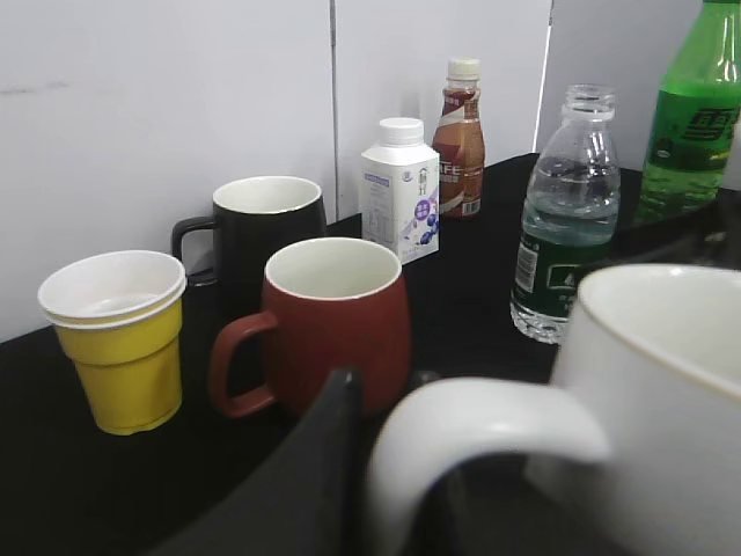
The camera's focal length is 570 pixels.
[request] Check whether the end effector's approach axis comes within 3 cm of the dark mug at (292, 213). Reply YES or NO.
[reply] NO
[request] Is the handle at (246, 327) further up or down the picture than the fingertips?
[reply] The handle at (246, 327) is further up in the picture.
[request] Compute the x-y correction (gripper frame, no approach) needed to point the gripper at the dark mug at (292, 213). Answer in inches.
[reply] You'd move 2.3 in left and 1.4 in down.
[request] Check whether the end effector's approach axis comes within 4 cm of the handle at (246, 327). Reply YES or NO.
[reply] NO
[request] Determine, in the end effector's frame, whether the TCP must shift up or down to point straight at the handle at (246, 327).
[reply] The gripper should go down.
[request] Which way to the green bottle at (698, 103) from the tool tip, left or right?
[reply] The green bottle at (698, 103)? right.
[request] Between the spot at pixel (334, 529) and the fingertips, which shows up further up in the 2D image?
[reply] The fingertips are further up in the 2D image.
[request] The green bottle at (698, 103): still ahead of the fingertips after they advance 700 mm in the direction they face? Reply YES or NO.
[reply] NO
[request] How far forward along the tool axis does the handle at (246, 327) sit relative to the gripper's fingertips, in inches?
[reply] Estimated 6.2 in.
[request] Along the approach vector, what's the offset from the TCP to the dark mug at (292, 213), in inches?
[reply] 11.1 in.
